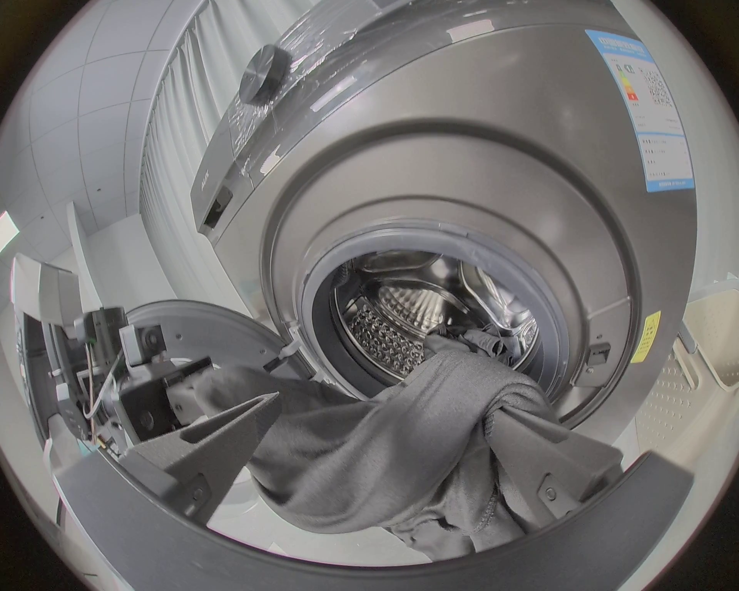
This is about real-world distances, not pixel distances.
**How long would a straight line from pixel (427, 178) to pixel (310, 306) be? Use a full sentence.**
Taking depth into account, pixel (427, 178) and pixel (310, 306) are 19.9 cm apart.

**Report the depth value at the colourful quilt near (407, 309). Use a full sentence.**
I can't see the colourful quilt here.

